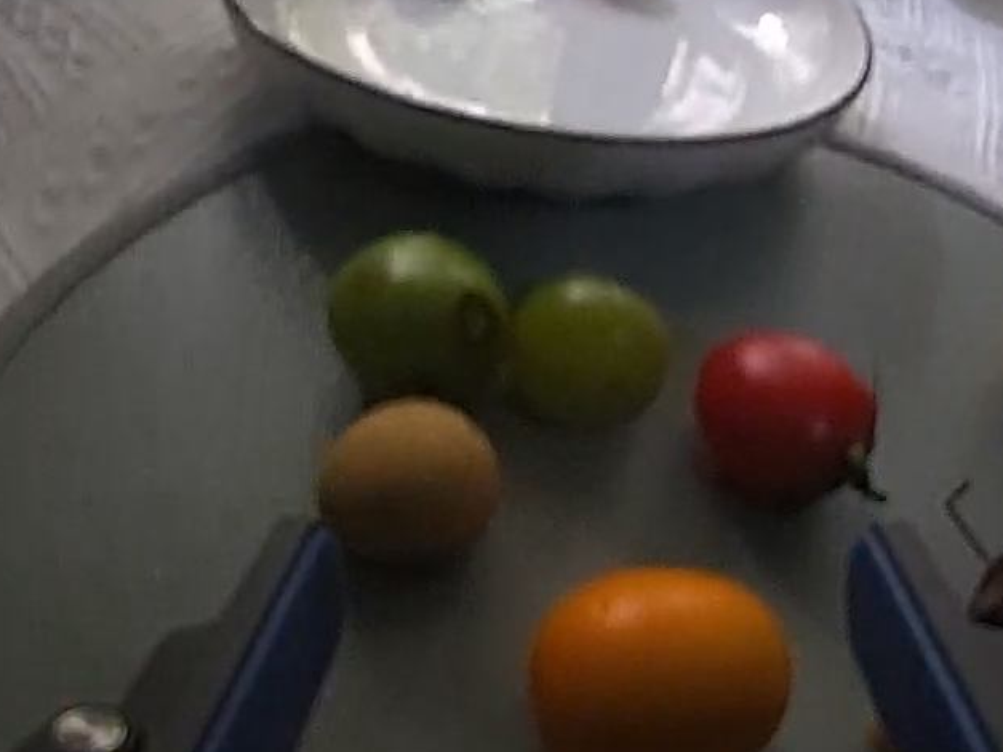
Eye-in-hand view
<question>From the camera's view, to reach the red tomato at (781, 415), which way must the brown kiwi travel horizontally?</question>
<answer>Right</answer>
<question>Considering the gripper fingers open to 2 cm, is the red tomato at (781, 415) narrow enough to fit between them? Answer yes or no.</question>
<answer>No</answer>
